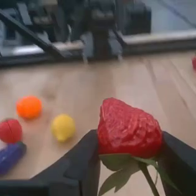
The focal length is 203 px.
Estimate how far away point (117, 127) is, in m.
0.089
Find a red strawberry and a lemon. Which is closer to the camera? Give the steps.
Red strawberry: at (129, 129), depth ~ 8.7 cm
Lemon: at (63, 127), depth ~ 35.2 cm
Depths: 8.7 < 35.2
Answer: red strawberry
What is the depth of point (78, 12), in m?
0.421
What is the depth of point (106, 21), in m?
0.452
